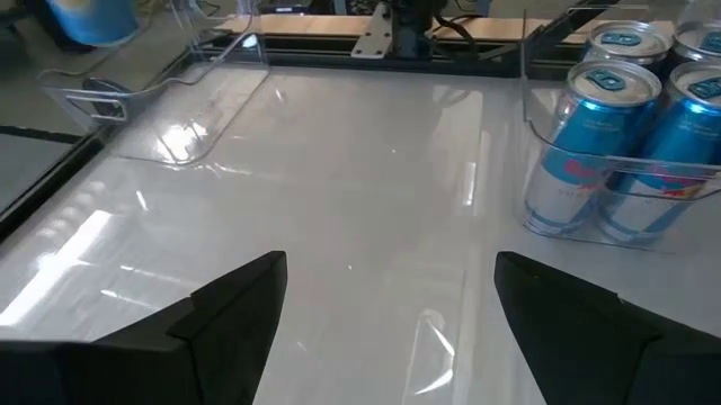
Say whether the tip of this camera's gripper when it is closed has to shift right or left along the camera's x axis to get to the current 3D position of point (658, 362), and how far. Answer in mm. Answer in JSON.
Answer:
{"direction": "right", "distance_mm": 35}

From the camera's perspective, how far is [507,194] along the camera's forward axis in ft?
1.182

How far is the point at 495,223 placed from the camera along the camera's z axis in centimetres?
34.0

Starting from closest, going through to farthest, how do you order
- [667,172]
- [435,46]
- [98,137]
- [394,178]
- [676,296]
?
[667,172] → [676,296] → [394,178] → [98,137] → [435,46]

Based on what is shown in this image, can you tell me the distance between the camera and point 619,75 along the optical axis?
9.29 inches

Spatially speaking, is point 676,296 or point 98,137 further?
point 98,137

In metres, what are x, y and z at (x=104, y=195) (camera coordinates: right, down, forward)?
(-0.300, -0.012, 0.419)

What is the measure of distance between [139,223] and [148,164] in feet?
0.315

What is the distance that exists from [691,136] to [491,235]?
0.510 feet

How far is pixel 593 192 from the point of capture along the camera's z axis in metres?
0.269

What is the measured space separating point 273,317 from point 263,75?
53.2 cm

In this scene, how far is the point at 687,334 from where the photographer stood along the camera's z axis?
0.060 metres

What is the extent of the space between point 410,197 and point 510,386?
18.8 centimetres

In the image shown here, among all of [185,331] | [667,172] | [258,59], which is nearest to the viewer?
[185,331]

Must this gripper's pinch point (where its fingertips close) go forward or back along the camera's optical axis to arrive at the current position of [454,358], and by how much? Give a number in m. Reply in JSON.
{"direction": "forward", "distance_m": 0.157}

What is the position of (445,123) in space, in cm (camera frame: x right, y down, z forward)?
(10.0, -10.0, 44.2)

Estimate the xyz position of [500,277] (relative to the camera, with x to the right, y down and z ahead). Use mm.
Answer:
(40, 21, 105)

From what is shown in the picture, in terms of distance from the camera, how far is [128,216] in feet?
1.290

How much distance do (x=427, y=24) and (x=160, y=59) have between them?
0.426 meters

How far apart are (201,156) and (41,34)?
403.4cm

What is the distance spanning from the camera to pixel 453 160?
399mm

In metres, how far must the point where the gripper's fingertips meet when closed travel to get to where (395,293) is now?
0.203

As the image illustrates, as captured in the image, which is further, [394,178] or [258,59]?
[258,59]

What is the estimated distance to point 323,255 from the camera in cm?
33.6

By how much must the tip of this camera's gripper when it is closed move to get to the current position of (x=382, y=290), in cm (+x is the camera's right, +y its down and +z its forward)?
(0.6, 5.3, 19.8)

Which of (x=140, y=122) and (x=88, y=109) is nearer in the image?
(x=88, y=109)

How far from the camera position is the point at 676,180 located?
0.237 metres
